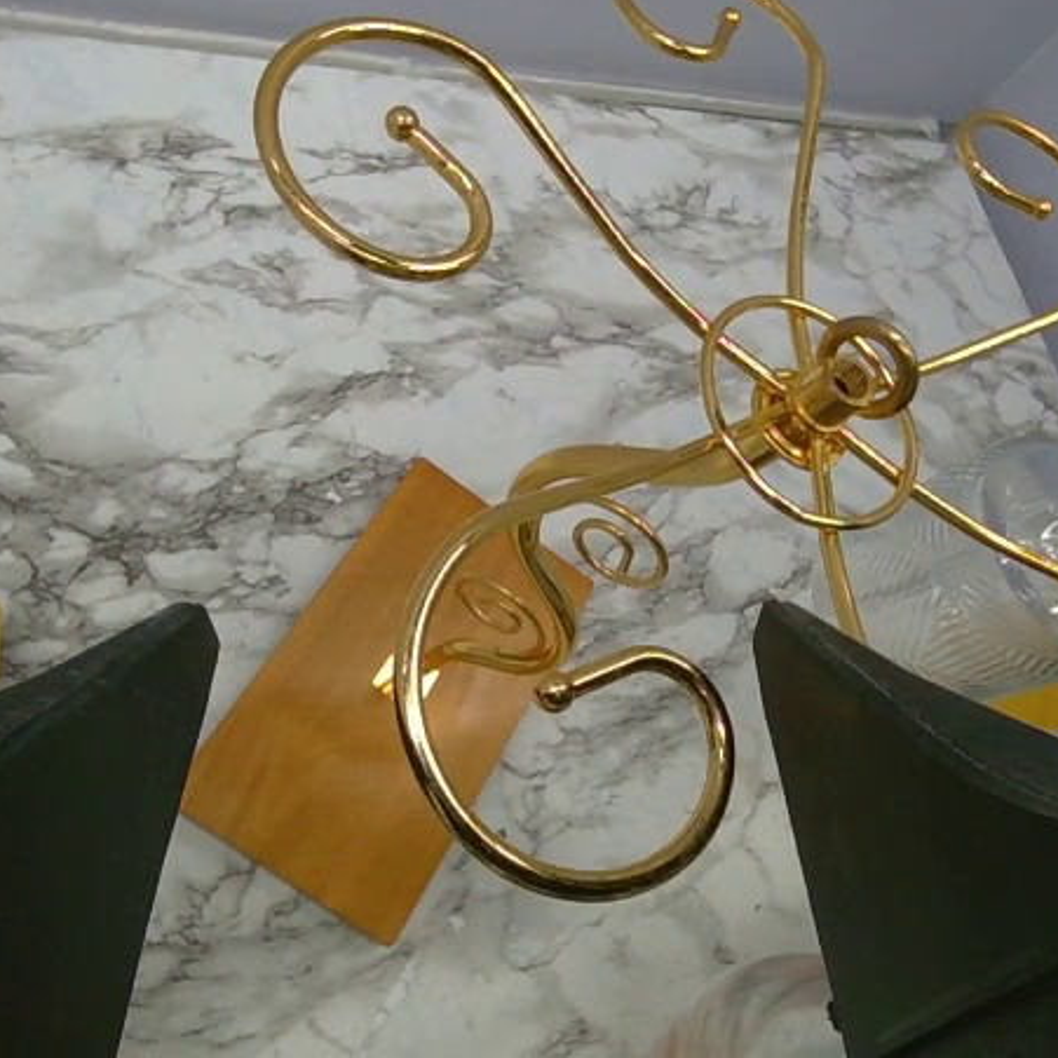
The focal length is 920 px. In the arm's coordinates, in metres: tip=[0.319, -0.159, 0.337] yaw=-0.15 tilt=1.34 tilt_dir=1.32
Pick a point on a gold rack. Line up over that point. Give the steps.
Gold rack: at (859, 371)
Going straight down, the gripper lands at: (245, 824)
Offset right in the picture ≈ 0.073 m
Offset up in the picture ≈ 0.055 m
Picture right, in the arm's axes = (cos(yaw), sin(yaw)) = (cos(-0.15), sin(-0.15)) = (0.989, -0.149)
Picture up, in the arm's axes = (-sin(yaw), cos(yaw)) = (0.149, 0.989)
Move = offset right × picture right + offset up × picture up = 0.073 × (0.989, -0.149) + 0.055 × (0.149, 0.989) = (0.080, 0.044) m
Goal = tip + move = (0.319, -0.159) + (0.080, 0.044) = (0.399, -0.115) m
Distance to move = √(0.080² + 0.044²) = 0.091 m
Lined up before the move (within 0.02 m)? 0.091 ≥ 0.02, so no
